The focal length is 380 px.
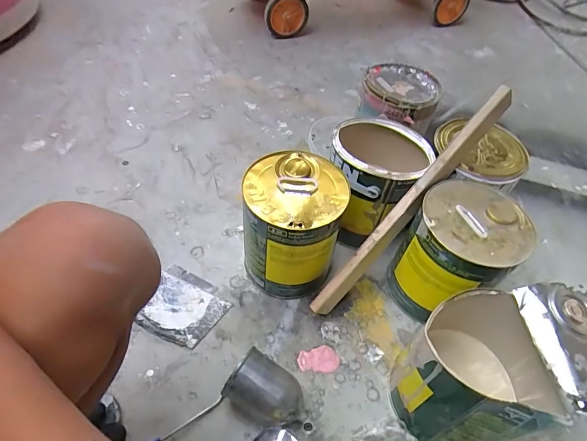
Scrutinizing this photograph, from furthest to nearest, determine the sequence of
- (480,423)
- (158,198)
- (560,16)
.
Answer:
(560,16)
(158,198)
(480,423)

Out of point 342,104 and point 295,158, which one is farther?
point 342,104

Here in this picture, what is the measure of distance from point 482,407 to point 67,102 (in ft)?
3.780

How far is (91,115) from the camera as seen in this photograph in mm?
988

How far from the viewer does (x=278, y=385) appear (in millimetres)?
521

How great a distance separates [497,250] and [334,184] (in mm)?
252

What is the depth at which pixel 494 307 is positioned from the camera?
498 millimetres

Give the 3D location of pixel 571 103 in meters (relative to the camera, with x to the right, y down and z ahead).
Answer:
(0.878, -0.368, 1.194)

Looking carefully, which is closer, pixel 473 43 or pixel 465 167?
pixel 465 167

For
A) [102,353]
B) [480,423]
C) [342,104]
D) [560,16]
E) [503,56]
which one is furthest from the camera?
[560,16]

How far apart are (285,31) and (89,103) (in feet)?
2.179

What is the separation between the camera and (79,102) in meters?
1.043

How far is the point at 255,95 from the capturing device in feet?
3.557

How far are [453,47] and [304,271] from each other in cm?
114.5

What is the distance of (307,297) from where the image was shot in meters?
0.692

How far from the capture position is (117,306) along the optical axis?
0.957 feet

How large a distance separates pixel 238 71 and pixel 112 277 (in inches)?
39.07

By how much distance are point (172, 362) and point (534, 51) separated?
1562 mm

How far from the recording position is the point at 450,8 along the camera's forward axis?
138.8 cm

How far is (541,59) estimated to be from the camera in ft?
4.381

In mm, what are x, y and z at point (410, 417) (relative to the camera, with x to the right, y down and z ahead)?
(173, 291, 558)

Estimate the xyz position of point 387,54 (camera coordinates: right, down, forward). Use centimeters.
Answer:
(31.3, -55.1, 125.3)

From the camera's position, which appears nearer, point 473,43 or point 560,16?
point 473,43
